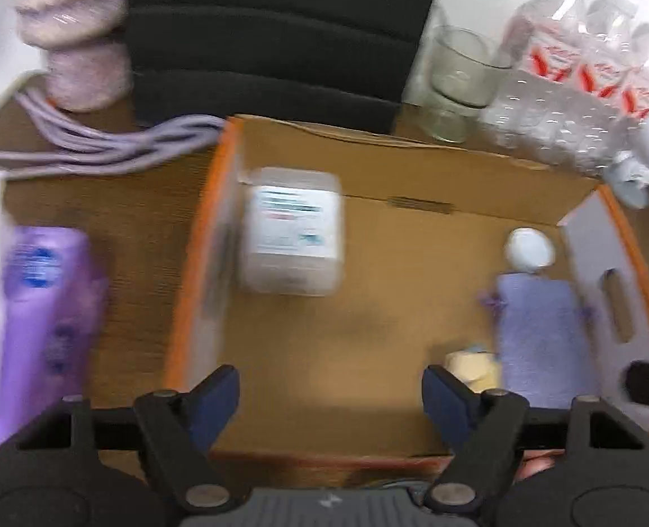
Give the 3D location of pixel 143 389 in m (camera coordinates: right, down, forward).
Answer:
(-0.116, 0.080, 0.243)

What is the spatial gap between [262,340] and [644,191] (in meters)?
0.53

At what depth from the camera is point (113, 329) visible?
0.26m

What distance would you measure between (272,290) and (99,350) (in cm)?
12.9

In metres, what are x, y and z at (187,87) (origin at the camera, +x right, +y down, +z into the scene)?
(-0.124, -0.159, 0.342)

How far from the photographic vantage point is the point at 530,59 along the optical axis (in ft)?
1.12

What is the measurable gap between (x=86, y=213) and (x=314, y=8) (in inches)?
9.71

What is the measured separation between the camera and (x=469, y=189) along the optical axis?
345 mm

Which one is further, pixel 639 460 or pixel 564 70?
pixel 564 70

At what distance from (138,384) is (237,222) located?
133 mm

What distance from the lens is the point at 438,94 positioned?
39.0cm

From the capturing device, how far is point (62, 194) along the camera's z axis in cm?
31.7

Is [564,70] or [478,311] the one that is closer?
[478,311]

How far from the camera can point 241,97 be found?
0.35m

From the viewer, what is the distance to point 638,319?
26.4cm

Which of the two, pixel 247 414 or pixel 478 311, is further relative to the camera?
pixel 478 311

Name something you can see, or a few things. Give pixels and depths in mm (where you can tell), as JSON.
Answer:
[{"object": "lilac cord", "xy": [81, 140]}, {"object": "purple tissue pack", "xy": [13, 320], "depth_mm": 177}, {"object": "tub", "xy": [292, 230], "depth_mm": 277}]

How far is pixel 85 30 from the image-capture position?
0.29 meters
